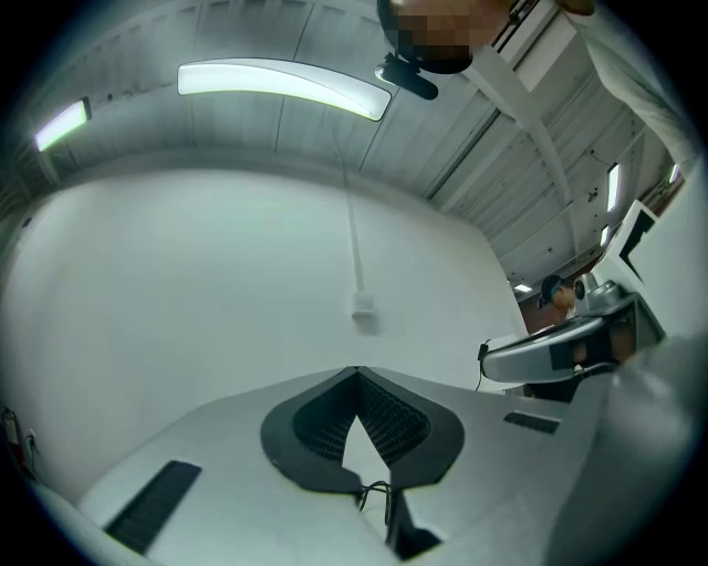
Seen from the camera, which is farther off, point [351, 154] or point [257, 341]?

point [351, 154]

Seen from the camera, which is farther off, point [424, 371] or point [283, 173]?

point [283, 173]

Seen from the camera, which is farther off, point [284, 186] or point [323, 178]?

point [323, 178]

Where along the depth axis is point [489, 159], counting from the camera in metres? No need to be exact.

0.99 m

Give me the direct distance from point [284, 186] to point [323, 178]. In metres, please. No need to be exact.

0.30 m

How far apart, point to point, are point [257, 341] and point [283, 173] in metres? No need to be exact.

1.03 m

